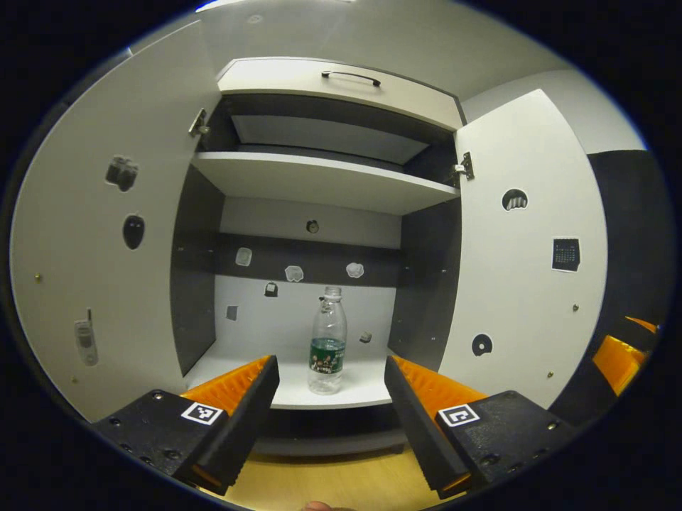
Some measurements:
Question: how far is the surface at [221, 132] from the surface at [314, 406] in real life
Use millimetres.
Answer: About 600 millimetres.

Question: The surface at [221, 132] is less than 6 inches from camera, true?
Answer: Nope.

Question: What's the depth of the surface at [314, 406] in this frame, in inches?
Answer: About 11.7 inches.

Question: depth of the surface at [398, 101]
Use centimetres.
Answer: About 33.6 centimetres.

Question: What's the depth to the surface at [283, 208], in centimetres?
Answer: About 54.9 centimetres.

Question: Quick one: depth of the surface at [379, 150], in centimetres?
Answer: About 53.1 centimetres.

